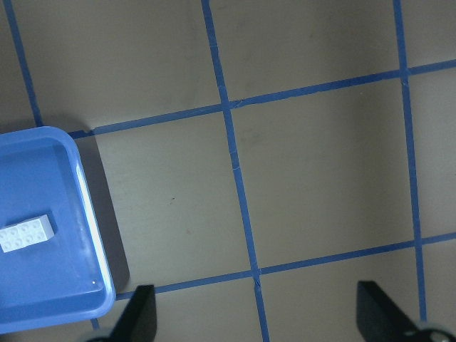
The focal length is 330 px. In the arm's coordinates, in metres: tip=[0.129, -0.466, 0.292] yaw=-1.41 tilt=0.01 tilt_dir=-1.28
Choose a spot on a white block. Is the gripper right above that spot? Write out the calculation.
White block: at (33, 231)
Going straight down, the gripper lands at: (235, 189)
Offset right in the picture ≈ -0.269 m
Offset up in the picture ≈ -0.047 m
Picture right, in the arm's axes = (cos(yaw), sin(yaw)) = (cos(-1.41), sin(-1.41)) = (0.160, -0.987)
Picture up, in the arm's axes = (-sin(yaw), cos(yaw)) = (0.987, 0.160)
Move = offset right × picture right + offset up × picture up = -0.269 × (0.160, -0.987) + (-0.047) × (0.987, 0.160) = (-0.089, 0.258) m
Goal = tip + move = (0.129, -0.466) + (-0.089, 0.258) = (0.040, -0.208) m
Distance to move = √((-0.089)² + 0.258²) = 0.273 m
Lined up (within 0.02 m)? 0.273 ≥ 0.02, so no
